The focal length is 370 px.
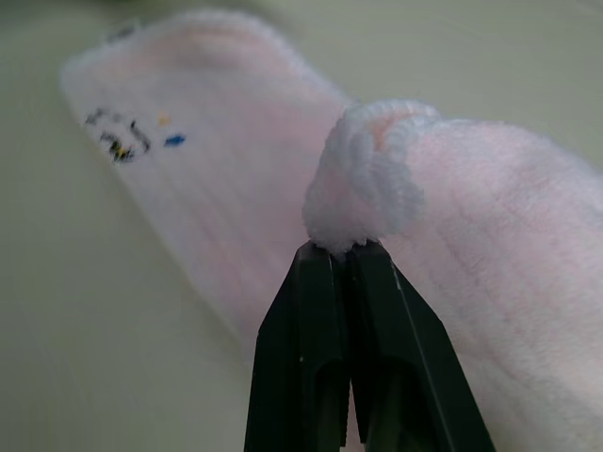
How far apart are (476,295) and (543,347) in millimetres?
19

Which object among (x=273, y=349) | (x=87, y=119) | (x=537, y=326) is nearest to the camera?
(x=273, y=349)

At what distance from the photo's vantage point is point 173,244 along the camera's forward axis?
0.519 feet

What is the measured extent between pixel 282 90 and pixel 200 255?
11.9 centimetres

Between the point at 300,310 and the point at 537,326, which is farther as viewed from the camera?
the point at 537,326

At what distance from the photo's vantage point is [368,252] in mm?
74

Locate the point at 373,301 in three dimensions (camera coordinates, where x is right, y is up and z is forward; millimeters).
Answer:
(13, -14, 65)

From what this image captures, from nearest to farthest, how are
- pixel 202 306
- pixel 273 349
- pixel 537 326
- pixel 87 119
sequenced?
pixel 273 349
pixel 537 326
pixel 202 306
pixel 87 119

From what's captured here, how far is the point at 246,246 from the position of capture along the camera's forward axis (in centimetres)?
15.8

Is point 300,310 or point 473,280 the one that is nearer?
point 300,310

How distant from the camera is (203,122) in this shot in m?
0.20

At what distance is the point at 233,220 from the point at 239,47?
131 millimetres

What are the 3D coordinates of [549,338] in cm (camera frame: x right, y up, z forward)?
(6.1, -2.8, 8.9)

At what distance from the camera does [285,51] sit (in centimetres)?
23.8

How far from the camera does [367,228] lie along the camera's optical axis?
3.06 inches

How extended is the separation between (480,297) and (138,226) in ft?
0.45

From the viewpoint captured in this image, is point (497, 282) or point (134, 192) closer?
point (497, 282)

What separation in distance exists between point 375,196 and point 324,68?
188 millimetres

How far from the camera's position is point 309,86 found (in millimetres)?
226

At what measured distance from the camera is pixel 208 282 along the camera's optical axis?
148mm

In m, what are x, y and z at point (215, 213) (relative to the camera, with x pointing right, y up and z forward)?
(-0.037, 0.005, 0.168)

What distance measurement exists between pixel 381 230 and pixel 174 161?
0.448 feet

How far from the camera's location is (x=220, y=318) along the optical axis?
0.454 feet
